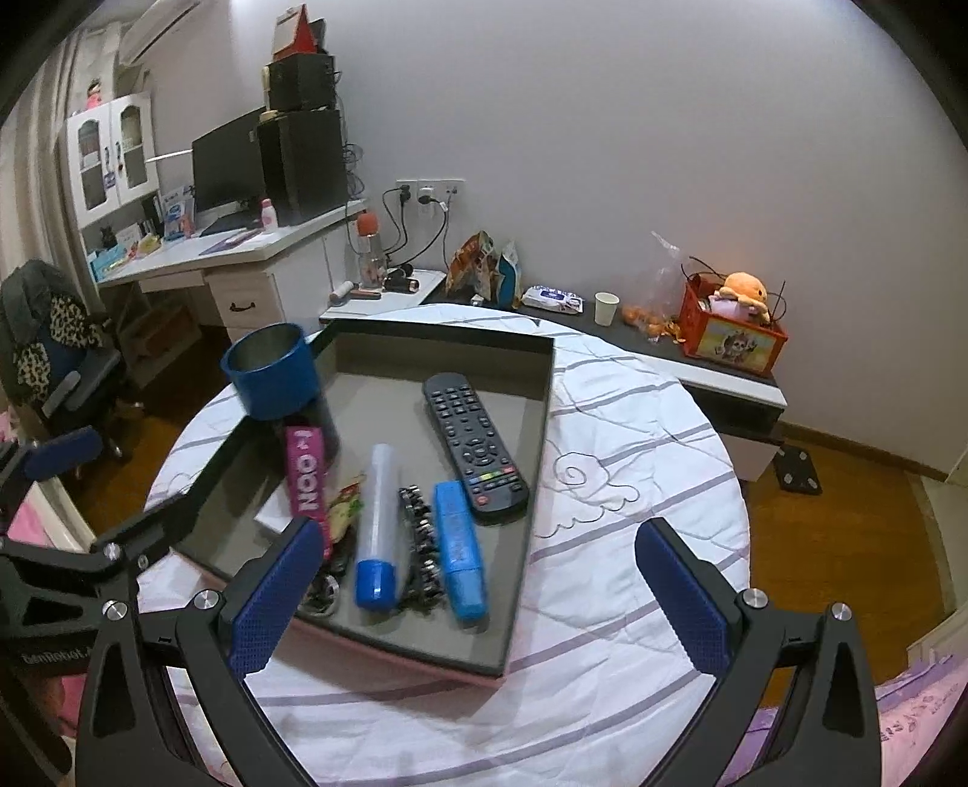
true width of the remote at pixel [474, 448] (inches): 1.6
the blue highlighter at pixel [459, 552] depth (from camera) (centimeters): 20.7
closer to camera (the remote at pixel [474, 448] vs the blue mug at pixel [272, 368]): blue mug
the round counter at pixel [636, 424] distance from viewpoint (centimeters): 32.0
